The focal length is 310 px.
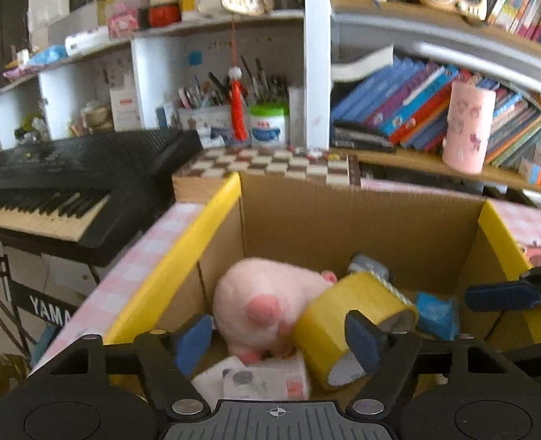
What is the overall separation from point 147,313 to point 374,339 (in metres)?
0.112

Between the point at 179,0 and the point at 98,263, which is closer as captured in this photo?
the point at 98,263

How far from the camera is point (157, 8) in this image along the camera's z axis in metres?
0.497

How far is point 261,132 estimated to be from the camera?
0.614 meters

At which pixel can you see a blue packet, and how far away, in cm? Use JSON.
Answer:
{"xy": [434, 317], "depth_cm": 23.2}

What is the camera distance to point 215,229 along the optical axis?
0.228 metres

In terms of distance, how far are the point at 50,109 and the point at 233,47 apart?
57.9cm

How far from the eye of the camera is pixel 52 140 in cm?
75.0

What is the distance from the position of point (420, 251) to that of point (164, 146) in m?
0.484

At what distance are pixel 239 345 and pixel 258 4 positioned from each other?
528 millimetres

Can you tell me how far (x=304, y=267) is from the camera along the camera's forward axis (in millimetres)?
296

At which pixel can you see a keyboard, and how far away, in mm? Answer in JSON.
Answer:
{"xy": [64, 189], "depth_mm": 505}

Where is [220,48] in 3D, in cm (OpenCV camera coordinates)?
(-13.8, -47.0, 74.2)

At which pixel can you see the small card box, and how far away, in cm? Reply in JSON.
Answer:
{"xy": [266, 378], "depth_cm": 18.3}

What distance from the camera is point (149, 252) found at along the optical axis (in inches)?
14.29

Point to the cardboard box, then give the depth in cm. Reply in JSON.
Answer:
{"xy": [360, 222], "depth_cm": 26.0}

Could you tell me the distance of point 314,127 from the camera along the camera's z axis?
516 mm

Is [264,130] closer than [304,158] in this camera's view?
No

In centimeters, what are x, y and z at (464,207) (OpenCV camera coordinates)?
(16.6, -1.4, 22.7)

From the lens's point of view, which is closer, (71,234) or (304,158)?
(71,234)

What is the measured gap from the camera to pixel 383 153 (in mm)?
540

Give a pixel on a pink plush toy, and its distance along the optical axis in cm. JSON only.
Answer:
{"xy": [266, 300], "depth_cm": 19.3}
